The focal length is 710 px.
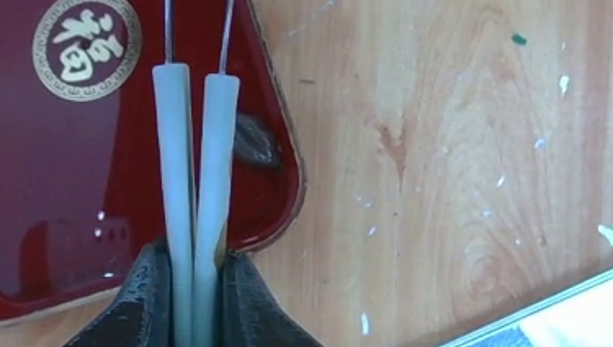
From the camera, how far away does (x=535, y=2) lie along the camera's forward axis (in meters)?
0.308

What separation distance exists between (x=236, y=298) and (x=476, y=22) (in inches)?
9.01

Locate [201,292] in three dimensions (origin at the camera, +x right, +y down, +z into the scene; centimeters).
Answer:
(-1.8, 2.1, 12.1)

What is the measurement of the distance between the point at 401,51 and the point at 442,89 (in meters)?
0.024

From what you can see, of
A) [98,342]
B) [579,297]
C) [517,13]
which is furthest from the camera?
[517,13]

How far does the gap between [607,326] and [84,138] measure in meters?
0.231

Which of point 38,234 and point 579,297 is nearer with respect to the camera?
point 579,297

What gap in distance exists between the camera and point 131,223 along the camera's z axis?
309 mm

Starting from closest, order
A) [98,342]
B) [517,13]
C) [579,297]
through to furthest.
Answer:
[98,342], [579,297], [517,13]

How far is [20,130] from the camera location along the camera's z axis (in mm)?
324

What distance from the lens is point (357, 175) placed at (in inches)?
11.98

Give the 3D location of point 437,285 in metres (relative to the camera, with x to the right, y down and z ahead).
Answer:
(0.051, 0.045, 0.293)

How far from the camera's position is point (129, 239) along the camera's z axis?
30.8 centimetres

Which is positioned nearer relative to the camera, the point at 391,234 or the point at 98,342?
the point at 98,342

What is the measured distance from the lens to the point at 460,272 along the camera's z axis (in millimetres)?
293

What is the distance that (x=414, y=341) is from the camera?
291mm

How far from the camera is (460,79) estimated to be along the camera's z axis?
306 mm

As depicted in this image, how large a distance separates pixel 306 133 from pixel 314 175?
0.019 meters

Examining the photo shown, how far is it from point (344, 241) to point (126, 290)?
0.191 m

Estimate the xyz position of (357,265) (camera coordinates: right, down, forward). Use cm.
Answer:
(2.0, 3.8, 29.8)

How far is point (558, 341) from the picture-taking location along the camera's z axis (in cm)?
28.4

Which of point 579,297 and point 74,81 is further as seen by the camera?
point 74,81

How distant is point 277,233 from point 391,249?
0.047m
